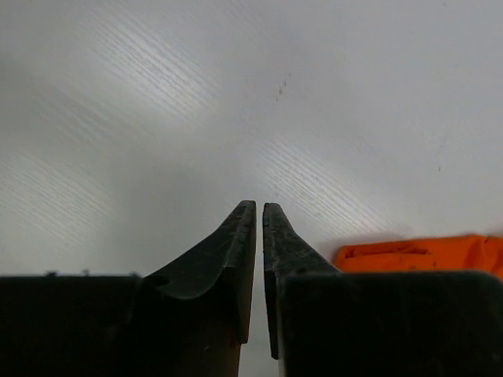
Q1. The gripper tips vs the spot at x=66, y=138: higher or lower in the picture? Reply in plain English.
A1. The gripper tips are lower in the picture.

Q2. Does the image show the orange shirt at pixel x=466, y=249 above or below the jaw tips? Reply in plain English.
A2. In the image, the orange shirt at pixel x=466, y=249 is below the jaw tips.

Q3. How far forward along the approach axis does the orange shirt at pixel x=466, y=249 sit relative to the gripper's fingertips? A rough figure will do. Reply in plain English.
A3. The remaining forward travel before the fingers are even with the orange shirt at pixel x=466, y=249 is 10cm.

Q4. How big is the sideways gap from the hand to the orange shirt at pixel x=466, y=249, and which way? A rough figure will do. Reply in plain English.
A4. Centering the tool tip on the orange shirt at pixel x=466, y=249 calls for a sideways translation of 21cm to the right.

